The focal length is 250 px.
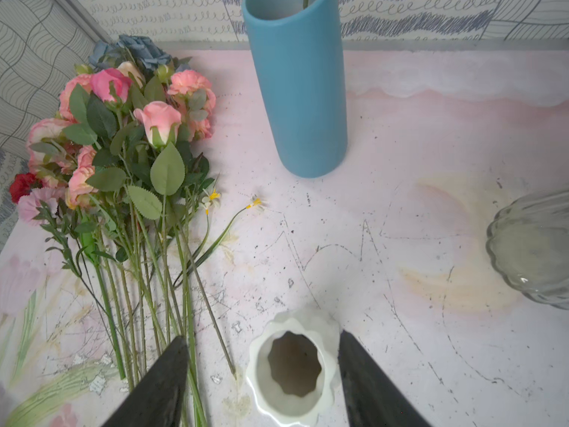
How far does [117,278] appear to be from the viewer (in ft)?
1.27

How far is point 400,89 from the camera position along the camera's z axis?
38.4cm

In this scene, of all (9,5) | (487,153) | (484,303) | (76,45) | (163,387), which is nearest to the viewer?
(163,387)

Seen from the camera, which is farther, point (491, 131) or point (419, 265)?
point (491, 131)

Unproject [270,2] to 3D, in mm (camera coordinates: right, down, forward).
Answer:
(-13, -166, 205)

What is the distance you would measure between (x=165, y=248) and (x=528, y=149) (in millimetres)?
464

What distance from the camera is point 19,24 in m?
0.45

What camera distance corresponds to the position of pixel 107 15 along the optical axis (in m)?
0.53

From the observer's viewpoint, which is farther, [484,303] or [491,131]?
[491,131]

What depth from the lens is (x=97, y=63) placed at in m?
0.42

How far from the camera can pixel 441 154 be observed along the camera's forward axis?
0.34 m

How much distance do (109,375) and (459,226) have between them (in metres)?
0.50

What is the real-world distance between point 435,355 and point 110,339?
426 millimetres

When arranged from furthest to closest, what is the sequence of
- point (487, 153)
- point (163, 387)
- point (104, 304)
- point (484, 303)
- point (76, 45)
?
point (76, 45), point (104, 304), point (487, 153), point (484, 303), point (163, 387)

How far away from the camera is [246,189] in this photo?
0.39m

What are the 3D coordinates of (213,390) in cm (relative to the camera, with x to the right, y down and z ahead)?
(-9.1, 20.7, 31.5)

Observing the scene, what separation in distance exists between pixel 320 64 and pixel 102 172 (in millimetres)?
279

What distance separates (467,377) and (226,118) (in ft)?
1.48

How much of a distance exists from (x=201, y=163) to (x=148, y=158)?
0.267ft

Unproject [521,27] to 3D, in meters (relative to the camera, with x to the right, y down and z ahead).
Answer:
(0.323, -0.240, 0.373)

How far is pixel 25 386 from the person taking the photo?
14.24 inches

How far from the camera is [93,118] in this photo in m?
0.33
